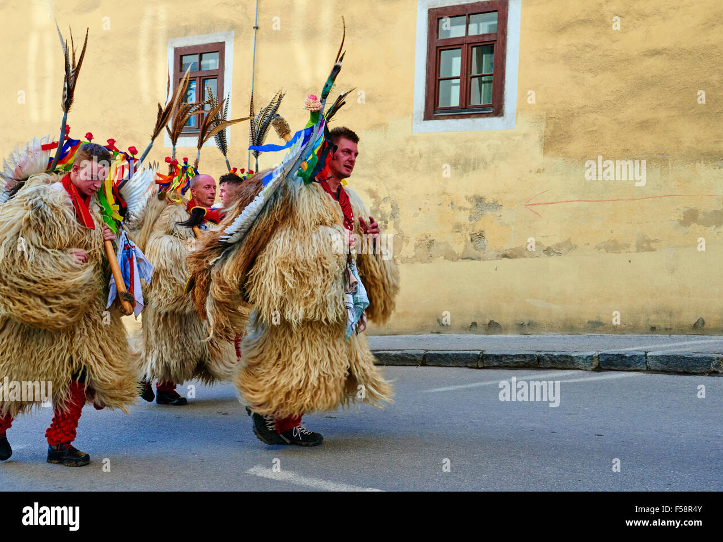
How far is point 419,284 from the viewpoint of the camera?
10.1 meters

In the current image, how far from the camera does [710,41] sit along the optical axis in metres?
8.65

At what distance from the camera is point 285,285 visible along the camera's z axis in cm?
457

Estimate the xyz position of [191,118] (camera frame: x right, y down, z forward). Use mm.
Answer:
(-2696, -2421, 12041)

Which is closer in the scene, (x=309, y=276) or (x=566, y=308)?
(x=309, y=276)

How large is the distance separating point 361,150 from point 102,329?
21.1ft

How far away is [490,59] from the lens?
976 centimetres

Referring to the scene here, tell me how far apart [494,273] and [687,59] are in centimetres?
334

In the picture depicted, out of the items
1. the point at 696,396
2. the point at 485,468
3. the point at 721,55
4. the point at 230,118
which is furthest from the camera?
the point at 230,118

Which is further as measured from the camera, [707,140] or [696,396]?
[707,140]

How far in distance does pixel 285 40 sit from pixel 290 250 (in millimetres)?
7192

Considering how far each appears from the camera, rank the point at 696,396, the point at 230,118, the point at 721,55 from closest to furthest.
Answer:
1. the point at 696,396
2. the point at 721,55
3. the point at 230,118

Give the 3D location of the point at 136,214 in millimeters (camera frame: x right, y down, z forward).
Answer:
(-1760, -440, 5939)

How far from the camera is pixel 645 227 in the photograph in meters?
8.91

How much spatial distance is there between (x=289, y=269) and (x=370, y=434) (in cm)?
136

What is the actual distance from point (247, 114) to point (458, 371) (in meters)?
5.43

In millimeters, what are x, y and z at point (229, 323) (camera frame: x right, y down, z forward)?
(-857, 341, 4911)

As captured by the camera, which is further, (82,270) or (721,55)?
(721,55)

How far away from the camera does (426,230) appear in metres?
10.0

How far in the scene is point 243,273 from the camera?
473cm

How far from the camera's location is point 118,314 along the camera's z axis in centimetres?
476

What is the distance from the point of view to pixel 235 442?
504 centimetres
